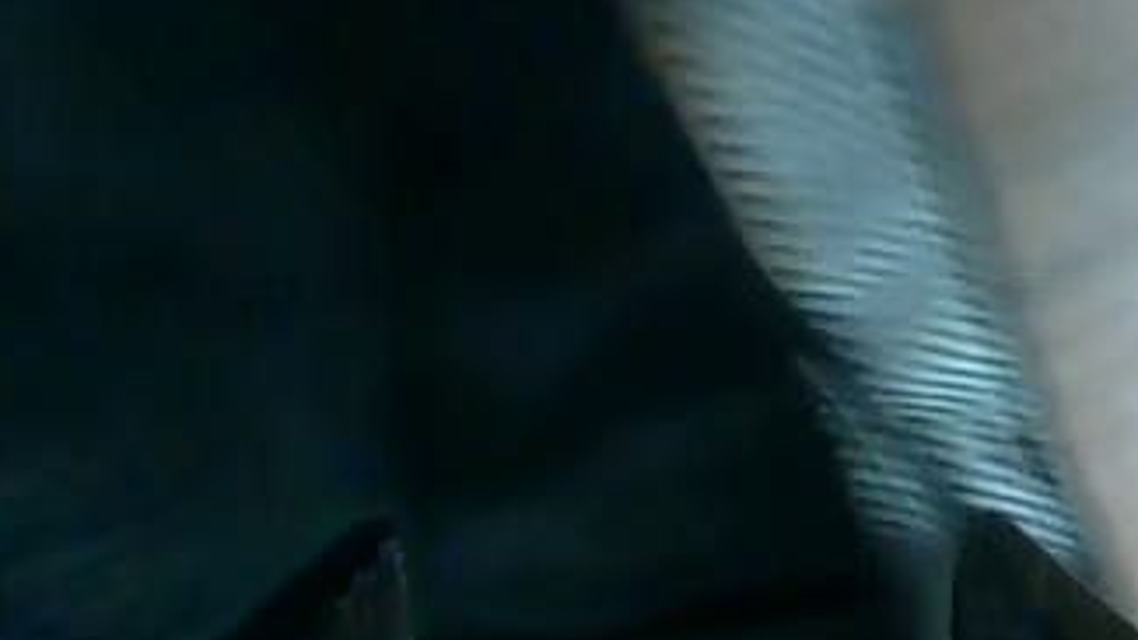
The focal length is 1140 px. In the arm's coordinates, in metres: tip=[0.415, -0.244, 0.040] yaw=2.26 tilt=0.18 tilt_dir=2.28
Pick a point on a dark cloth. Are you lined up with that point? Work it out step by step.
Dark cloth: at (152, 243)
Spot straight below the gripper: (609, 264)
Gap right in the image ≈ -0.053 m
Gap up in the image ≈ 0.008 m
Image right, in the arm's axes = (cos(yaw), sin(yaw)) = (cos(2.26), sin(2.26)) = (-0.636, 0.772)
Image up, in the arm's axes = (-sin(yaw), cos(yaw)) = (-0.772, -0.636)
Move = gap right × image right + gap up × image up = -0.053 × (-0.636, 0.772) + 0.008 × (-0.772, -0.636) = (0.028, -0.046) m
New position = tip + move = (0.415, -0.244) + (0.028, -0.046) = (0.443, -0.290) m
Length of the move = √(0.028² + (-0.046)²) = 0.054 m
Lined up (within 0.02 m)? 0.054 ≥ 0.02, so no
